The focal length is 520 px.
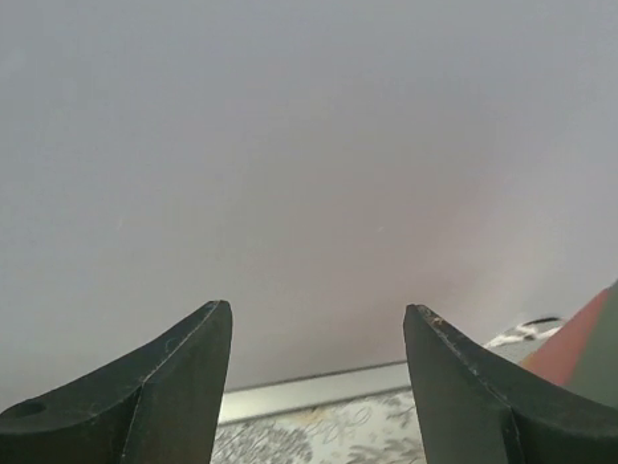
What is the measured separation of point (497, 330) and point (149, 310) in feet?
1.142

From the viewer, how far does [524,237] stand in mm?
401

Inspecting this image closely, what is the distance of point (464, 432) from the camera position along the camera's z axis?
8.7cm

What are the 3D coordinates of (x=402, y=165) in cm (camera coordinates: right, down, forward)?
(5.2, -3.7, 29.0)

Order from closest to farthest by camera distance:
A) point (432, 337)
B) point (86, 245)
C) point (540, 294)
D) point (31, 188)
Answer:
point (432, 337)
point (31, 188)
point (86, 245)
point (540, 294)

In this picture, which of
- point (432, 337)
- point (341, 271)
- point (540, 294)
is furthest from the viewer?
point (540, 294)

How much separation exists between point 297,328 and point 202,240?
11.4 centimetres

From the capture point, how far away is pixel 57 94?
0.621 ft

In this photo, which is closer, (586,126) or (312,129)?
(312,129)

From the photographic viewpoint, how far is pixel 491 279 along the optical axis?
421mm

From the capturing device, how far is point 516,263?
42.2cm

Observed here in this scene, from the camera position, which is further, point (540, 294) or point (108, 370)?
point (540, 294)

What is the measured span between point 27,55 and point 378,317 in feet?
0.923

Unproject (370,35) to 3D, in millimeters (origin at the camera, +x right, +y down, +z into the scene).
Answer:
(27, -86, 229)

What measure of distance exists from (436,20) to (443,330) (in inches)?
6.79

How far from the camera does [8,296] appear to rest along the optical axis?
23.2 cm

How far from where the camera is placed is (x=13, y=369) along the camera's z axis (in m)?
0.262

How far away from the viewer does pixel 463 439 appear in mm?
87

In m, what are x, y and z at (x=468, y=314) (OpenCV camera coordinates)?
(0.139, 0.072, 0.446)

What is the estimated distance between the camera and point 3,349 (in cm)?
25.1

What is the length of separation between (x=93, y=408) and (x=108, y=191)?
16.2 centimetres

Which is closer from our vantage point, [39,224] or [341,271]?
[39,224]

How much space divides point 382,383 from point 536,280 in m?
0.170
